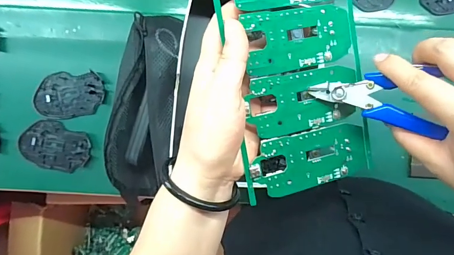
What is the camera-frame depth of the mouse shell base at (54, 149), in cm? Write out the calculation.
Edges: (18, 146), (91, 146)
Real span across the view ~ 12.0 cm
Apparent span = 91 - 18 = 73 px
Focal length ~ 330 px
Distance from the camera = focal length * real span / apparent span = 330 * 12.0 / 73 = 54.2 cm
